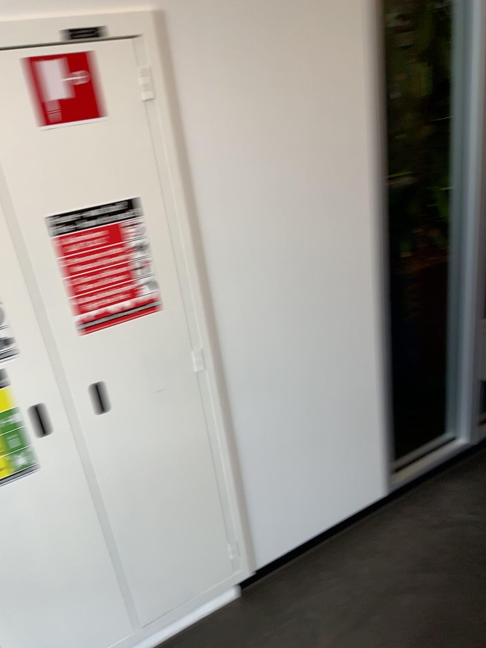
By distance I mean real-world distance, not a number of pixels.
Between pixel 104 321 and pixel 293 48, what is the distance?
2.73 ft

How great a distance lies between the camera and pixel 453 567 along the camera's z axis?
180 cm

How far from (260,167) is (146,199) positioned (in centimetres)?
33

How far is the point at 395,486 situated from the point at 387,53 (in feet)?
5.50

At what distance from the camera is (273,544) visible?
1.85 m

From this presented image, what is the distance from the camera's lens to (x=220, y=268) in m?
1.43

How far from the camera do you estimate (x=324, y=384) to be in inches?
69.0

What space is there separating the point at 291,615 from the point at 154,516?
594 millimetres

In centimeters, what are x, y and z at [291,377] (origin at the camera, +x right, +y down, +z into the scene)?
(15, 19, 167)

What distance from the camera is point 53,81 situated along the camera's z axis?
109 centimetres

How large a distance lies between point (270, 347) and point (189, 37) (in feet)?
2.75

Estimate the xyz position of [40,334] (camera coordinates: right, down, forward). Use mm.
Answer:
(-458, 39, 1224)

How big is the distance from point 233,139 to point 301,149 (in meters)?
0.21

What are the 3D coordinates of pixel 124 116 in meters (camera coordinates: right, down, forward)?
(-0.26, -0.44, 1.18)

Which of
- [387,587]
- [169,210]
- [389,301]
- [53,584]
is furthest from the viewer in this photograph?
[389,301]

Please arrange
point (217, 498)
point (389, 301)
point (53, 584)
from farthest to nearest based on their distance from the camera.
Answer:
1. point (389, 301)
2. point (217, 498)
3. point (53, 584)

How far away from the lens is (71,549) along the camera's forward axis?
1.42 metres

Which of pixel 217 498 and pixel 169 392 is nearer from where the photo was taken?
pixel 169 392

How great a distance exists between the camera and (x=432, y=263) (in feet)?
7.56

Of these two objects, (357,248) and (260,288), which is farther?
(357,248)

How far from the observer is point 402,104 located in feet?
7.54

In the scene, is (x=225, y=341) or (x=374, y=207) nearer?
(x=225, y=341)

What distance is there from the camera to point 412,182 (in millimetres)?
2334
